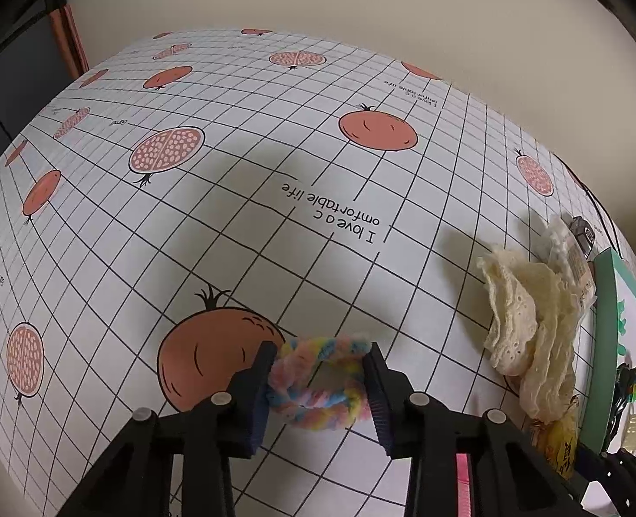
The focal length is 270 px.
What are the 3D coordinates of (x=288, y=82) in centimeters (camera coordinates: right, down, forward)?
(-3.0, -17.8, 22.5)

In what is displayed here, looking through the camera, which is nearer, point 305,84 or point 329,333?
point 329,333

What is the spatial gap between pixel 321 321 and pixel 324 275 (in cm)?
2.5

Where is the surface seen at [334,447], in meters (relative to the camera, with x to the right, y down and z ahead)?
(0.008, 0.091, 0.104)

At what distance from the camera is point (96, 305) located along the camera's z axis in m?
0.11

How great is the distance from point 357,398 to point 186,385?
0.08 m

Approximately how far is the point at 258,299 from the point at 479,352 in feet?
0.44

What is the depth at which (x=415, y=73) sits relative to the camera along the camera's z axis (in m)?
0.28

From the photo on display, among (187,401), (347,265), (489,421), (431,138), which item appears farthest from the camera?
(431,138)

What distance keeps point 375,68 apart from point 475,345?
1.058ft

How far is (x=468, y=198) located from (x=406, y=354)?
0.14 m

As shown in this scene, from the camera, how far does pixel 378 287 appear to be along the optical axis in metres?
0.14

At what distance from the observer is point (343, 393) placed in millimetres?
98

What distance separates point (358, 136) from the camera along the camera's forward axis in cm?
19.7

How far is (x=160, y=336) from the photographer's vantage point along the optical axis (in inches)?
4.54

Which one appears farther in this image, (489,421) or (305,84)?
(305,84)

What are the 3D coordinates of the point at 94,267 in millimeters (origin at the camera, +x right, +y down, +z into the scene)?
(-140, 3, 123)

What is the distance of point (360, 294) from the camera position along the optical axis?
5.52 inches

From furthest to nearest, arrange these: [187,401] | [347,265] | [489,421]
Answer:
1. [347,265]
2. [187,401]
3. [489,421]

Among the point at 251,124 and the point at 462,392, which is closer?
the point at 462,392

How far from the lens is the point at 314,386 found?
0.10 metres

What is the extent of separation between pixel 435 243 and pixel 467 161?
4.52 inches

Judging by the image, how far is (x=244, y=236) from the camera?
0.14 m
